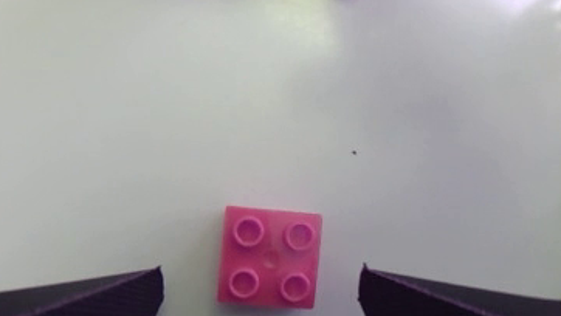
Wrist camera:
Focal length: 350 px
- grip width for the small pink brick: 1.2 inches
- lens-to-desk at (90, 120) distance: 5.1 inches
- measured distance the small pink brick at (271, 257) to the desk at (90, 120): 3.5 inches
